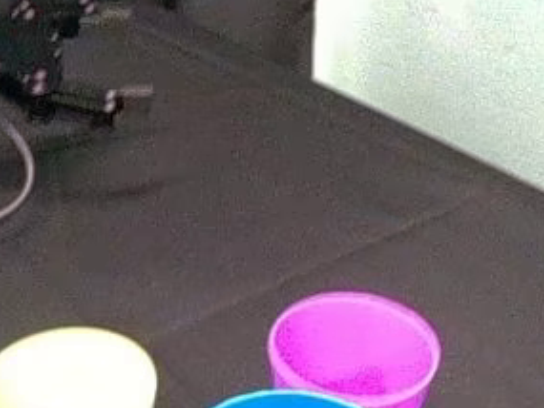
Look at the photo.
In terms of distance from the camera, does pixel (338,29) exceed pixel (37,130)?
Yes
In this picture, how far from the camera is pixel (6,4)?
88.4 centimeters
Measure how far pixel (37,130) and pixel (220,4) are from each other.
43.1 centimeters
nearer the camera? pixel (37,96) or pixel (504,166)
Pixel (37,96)
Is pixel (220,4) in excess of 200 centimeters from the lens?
No
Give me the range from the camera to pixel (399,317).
30.4 centimeters
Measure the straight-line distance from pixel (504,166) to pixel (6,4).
61.2 centimeters
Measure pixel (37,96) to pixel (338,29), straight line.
72.2 centimeters
